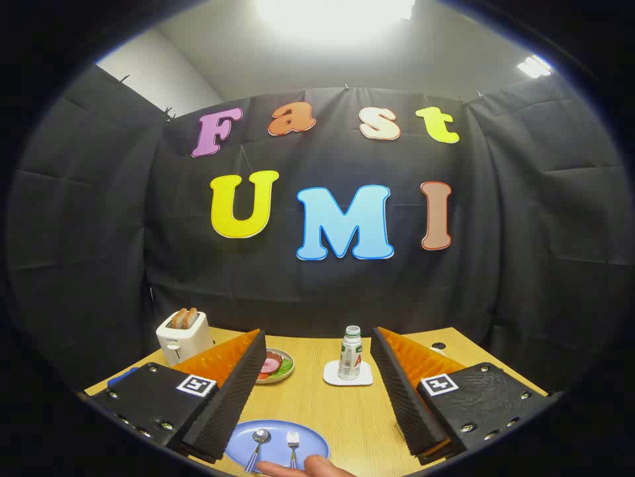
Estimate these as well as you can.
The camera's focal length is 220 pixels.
<question>Can you measure the surface at <279, 178> to the surface at <251, 281>?</question>
<answer>48.5 centimeters</answer>
<question>depth from camera for the white toaster near <183, 336></question>
<answer>45.4 centimeters</answer>
<question>Of the white square coaster near <348, 377> and the surface at <217, 216>, which sits deeper in the scene?</question>
<answer>the surface at <217, 216></answer>
<question>From this vantage point, how far off is the surface at <254, 244>?</question>
<answer>82.9 centimeters</answer>
<question>Let me know the depth of the surface at <195, 120>.</question>
<answer>89.5 centimeters</answer>
<question>I'd like the distance from the camera to the surface at <251, 281>.</question>
<answer>82.7 centimeters</answer>
<question>Between the white toaster near <183, 336> and the white square coaster near <348, 377>, how far is it?</question>
<answer>47.7 centimeters</answer>
